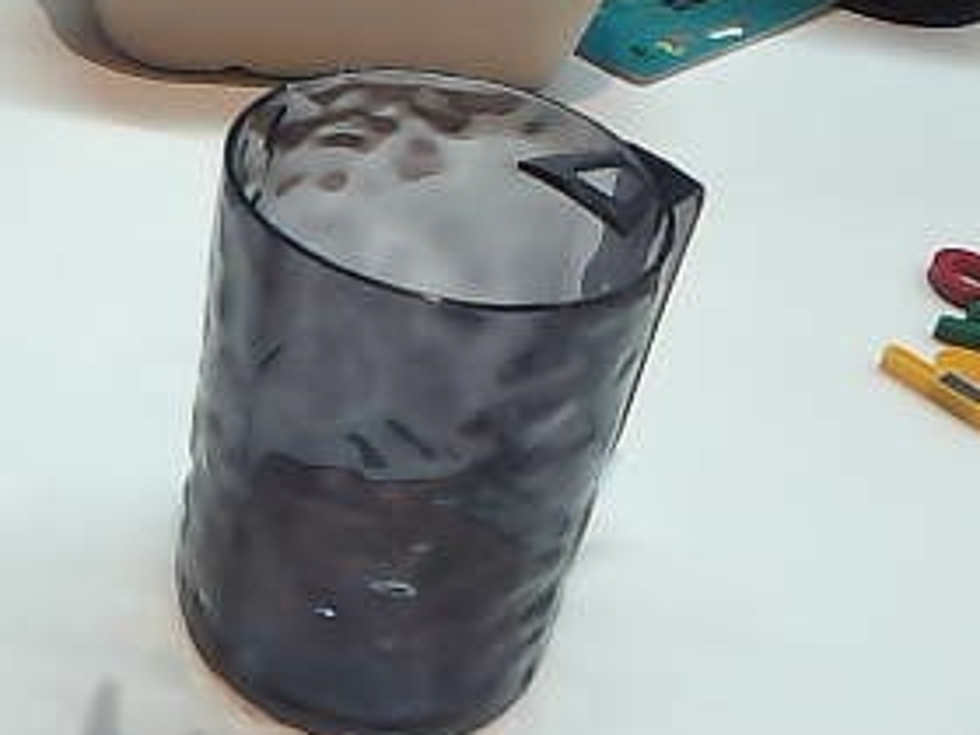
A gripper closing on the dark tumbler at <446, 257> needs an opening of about 6.8 cm.
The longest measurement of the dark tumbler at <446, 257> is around 12.0 cm.
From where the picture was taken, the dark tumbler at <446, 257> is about 31.2 cm away.
